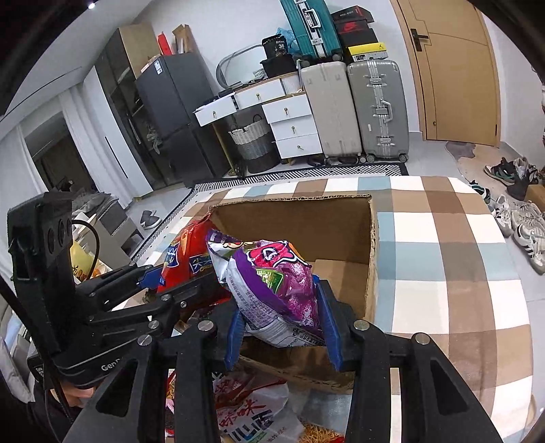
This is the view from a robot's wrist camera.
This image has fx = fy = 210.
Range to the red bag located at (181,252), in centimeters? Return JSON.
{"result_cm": 14.5}

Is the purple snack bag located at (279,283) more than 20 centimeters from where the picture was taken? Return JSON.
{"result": false}

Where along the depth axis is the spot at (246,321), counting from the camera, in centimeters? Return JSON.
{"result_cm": 10.0}

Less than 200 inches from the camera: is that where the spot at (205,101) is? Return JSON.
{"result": true}

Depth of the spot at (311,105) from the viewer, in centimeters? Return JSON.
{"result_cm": 161.6}

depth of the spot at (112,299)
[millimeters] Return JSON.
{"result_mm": 121}

